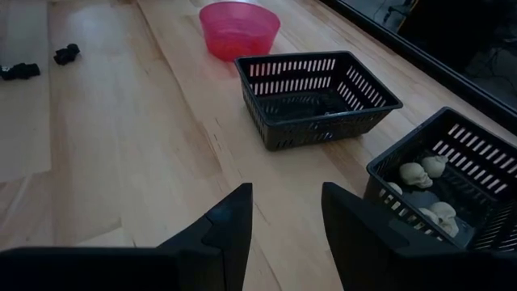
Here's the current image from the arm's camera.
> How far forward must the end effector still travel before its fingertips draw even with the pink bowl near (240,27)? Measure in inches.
14.7 inches
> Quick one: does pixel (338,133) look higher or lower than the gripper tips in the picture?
higher
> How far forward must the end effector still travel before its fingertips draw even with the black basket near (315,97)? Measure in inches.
9.8 inches
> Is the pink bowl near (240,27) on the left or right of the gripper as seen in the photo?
left
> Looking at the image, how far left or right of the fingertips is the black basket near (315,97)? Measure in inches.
right by 2.4 inches
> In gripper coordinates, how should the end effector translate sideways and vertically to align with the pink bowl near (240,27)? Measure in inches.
left by 1.8 inches and up by 3.4 inches
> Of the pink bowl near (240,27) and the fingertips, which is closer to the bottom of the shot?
the fingertips
